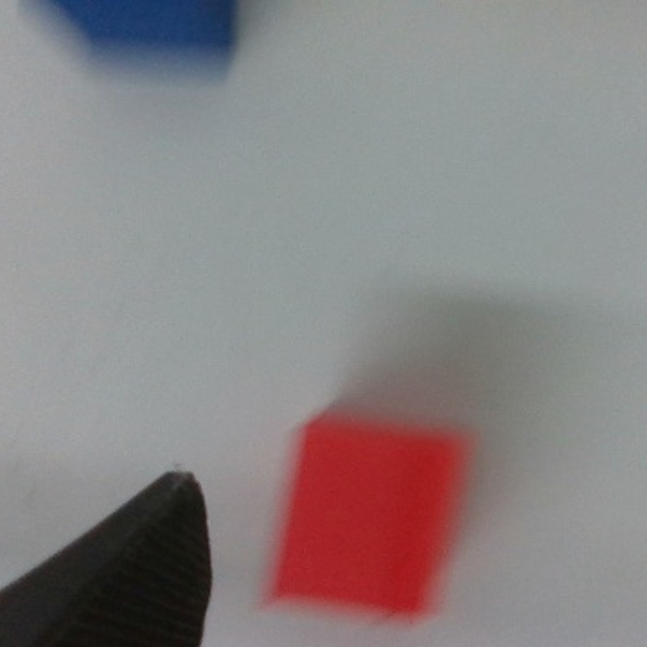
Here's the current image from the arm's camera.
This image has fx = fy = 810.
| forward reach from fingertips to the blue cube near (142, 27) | 17.9 cm |
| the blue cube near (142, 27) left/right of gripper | left |
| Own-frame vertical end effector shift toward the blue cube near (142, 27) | up |
